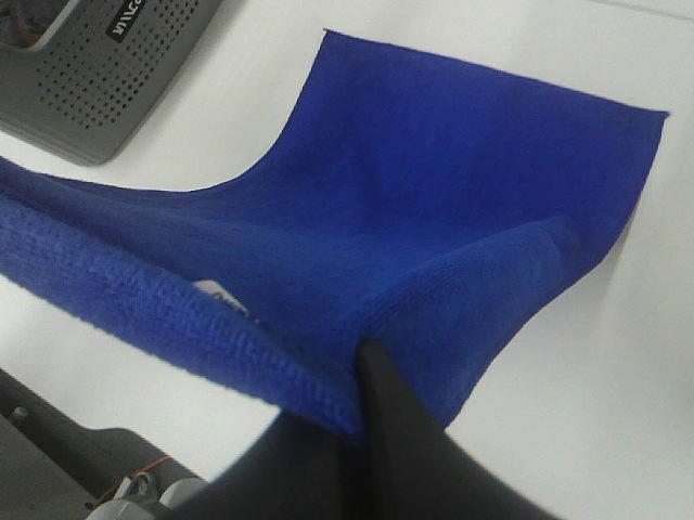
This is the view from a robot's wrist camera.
### distance camera the towel at pixel <455, 173>
Report lengths in m. Reply in plain English.
Looks like 0.482 m.

